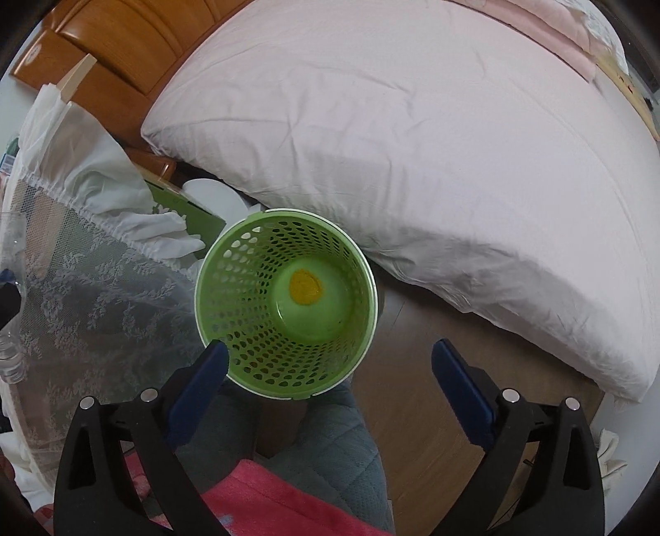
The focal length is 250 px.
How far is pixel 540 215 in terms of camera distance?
1.021 feet

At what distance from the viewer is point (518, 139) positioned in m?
0.328

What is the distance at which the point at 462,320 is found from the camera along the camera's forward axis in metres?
0.801

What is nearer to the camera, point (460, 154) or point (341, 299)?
point (460, 154)

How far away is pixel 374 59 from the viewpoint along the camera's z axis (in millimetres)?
377

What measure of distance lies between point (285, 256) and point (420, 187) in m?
0.312

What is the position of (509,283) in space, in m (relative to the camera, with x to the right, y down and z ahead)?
(0.305, 0.018, 0.350)

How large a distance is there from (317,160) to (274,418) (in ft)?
2.917

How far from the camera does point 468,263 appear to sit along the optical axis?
0.365 metres

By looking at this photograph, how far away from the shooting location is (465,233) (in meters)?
0.330

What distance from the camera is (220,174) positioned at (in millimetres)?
448

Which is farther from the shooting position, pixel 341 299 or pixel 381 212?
pixel 341 299

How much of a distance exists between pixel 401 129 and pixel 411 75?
0.155 meters

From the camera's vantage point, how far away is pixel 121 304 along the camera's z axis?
1.017 ft

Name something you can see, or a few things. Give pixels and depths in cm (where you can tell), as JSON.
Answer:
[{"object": "yellow foam net", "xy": [304, 286]}, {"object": "pink sheet", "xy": [412, 123], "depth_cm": 35.5}, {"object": "basket", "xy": [231, 297], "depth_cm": 43.1}]

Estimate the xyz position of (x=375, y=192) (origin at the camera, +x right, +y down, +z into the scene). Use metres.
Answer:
(0.069, -0.119, 0.365)

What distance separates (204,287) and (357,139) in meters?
0.331

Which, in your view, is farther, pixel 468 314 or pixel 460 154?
pixel 468 314
